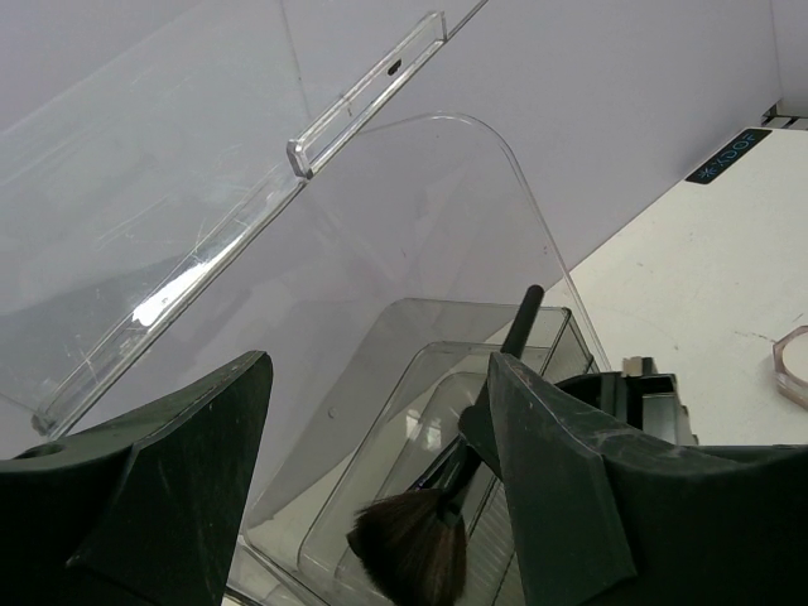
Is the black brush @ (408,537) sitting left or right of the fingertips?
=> Right.
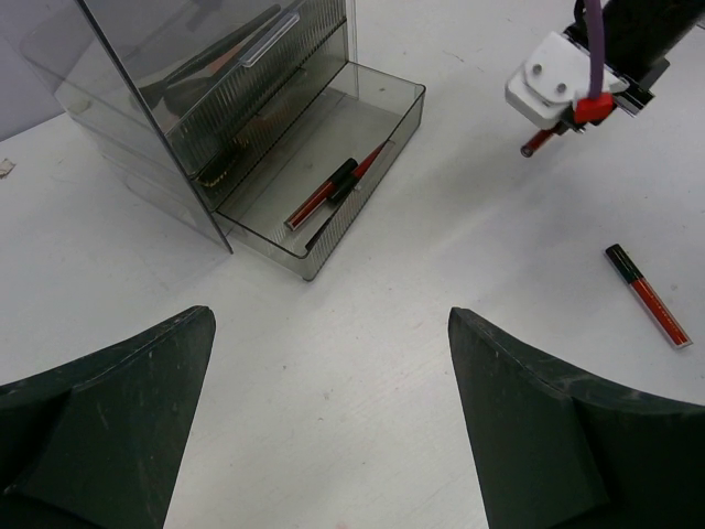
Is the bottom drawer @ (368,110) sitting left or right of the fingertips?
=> Right.
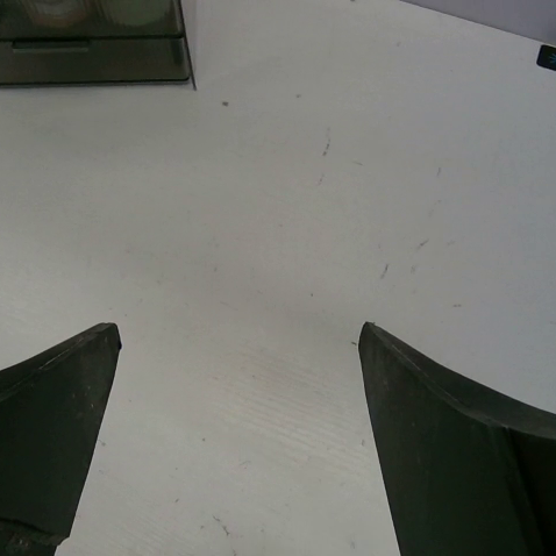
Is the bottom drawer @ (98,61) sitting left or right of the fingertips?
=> Left.
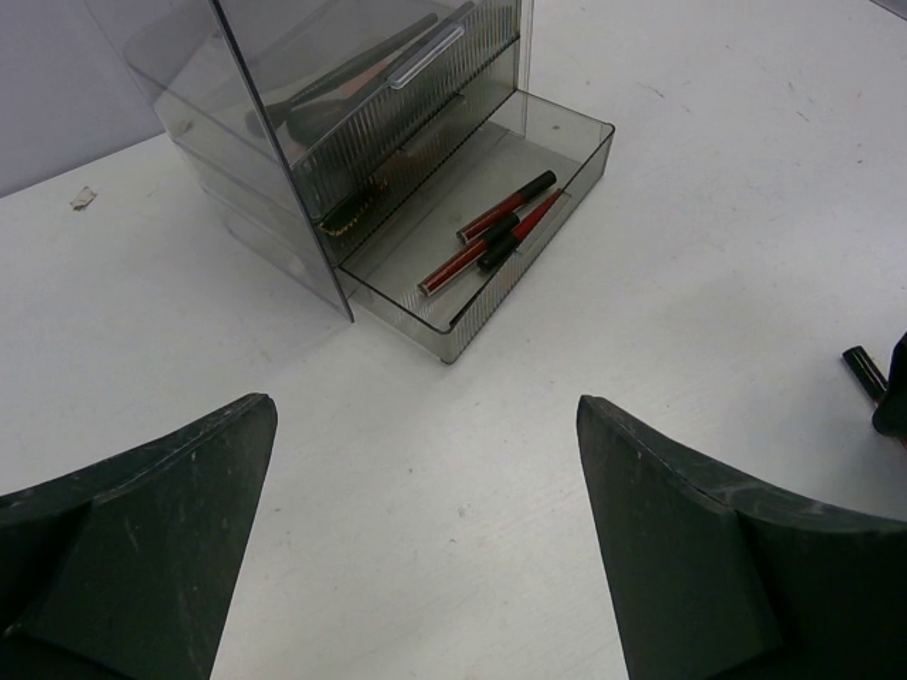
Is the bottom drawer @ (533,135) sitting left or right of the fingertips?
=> Right.
